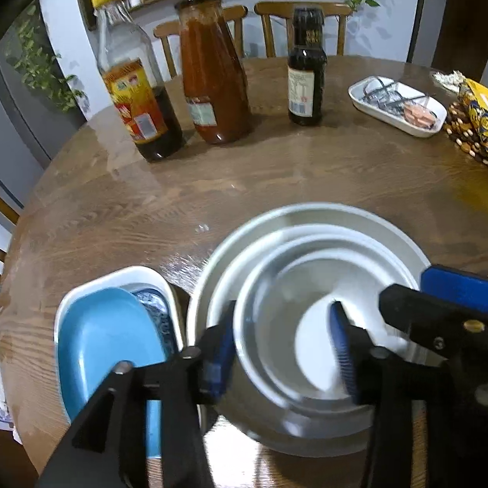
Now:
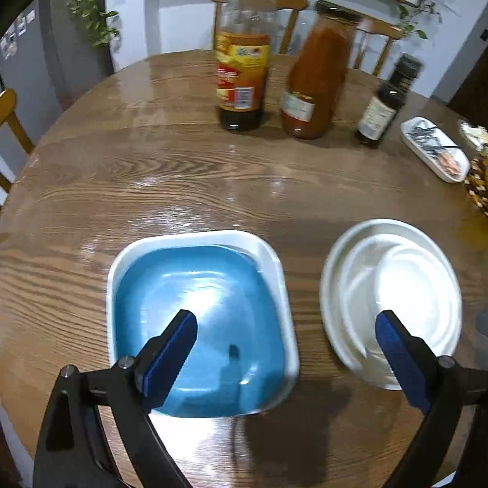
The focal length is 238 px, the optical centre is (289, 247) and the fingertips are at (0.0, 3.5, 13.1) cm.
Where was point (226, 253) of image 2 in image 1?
[122, 294]
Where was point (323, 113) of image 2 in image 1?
[231, 109]
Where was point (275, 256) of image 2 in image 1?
[167, 288]
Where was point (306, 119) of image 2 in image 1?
[215, 121]
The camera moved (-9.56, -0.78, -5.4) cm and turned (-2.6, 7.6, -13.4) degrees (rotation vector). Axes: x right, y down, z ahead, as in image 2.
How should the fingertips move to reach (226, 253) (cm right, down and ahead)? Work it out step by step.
Same point in image 1: (122, 294)
Lens distortion: too large to triangulate
Estimated depth: about 17.8 cm
Right of the camera = (x - centre x) * depth / focal length = (226 - 289) * 17.8 / 238 = -4.7 cm
Down from the camera = (y - centre y) * depth / focal length = (253 - 247) * 17.8 / 238 = 0.4 cm
Offset = (right, down, depth) - fingertips = (-4.7, 0.4, 17.8) - (0.0, 3.5, 13.1) = (-4.7, -3.1, 4.7) cm
Is that point where the fingertips would close? no
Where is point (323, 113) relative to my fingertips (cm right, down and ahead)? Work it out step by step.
Same point in image 1: (231, 109)
Lens distortion: too large to triangulate
Estimated depth: about 26.0 cm
Right of the camera: about 4.2 cm
Down from the camera: about -16.6 cm
Offset = (right, down, depth) - fingertips = (4.2, -16.6, 26.0) - (0.0, 3.5, 13.1) = (4.2, -20.1, 12.9) cm
Is that point where the fingertips would close? no
